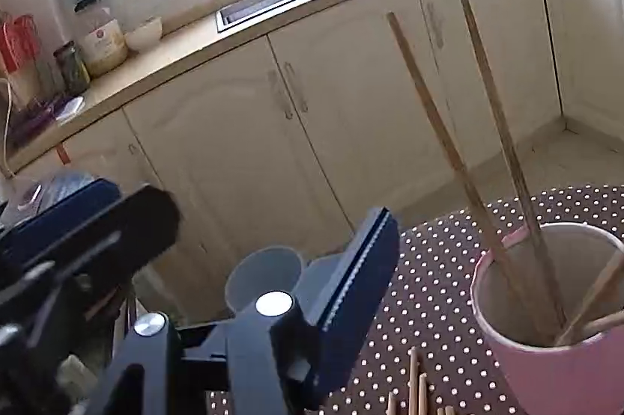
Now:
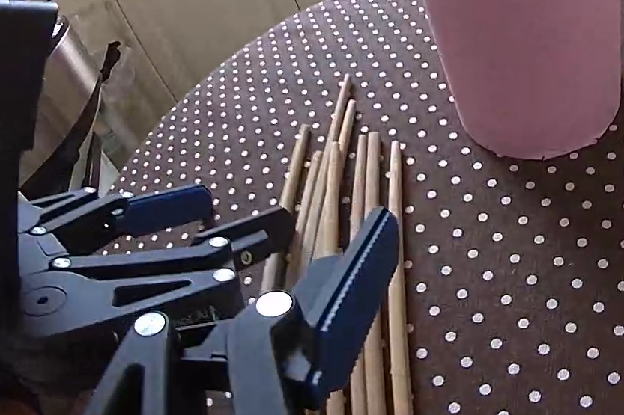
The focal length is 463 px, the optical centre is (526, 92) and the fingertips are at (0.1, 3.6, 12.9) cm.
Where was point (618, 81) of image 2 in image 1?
out of view
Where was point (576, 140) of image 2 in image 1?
out of view
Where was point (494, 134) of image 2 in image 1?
out of view
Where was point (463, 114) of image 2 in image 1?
[518, 393]
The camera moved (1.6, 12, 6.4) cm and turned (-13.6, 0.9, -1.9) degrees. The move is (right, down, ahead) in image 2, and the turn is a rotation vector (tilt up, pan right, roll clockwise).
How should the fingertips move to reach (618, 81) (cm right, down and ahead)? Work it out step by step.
Match in image 1: out of view, so can't triangulate
Depth ≈ 20.7 cm
Right of the camera = (x − centre x) × depth / focal length = (618 − 526) × 20.7 / 463 = 4.1 cm
Down from the camera = (y − centre y) × depth / focal length = (81 − 92) × 20.7 / 463 = -0.5 cm
From the fingertips = (right, down, depth) − fingertips = (4.1, -0.5, 20.7) − (0.1, 3.6, 12.9) = (4.0, -4.1, 7.8) cm
Would closing now pinch that exact spot? no
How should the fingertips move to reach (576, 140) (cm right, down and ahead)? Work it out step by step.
Match in image 1: out of view, so can't triangulate
Depth ≈ 20.1 cm
Right of the camera = (x − centre x) × depth / focal length = (576 − 526) × 20.1 / 463 = 2.2 cm
Down from the camera = (y − centre y) × depth / focal length = (140 − 92) × 20.1 / 463 = 2.1 cm
From the fingertips = (right, down, depth) − fingertips = (2.2, 2.1, 20.1) − (0.1, 3.6, 12.9) = (2.1, -1.5, 7.2) cm
Would closing now pinch that exact spot? no
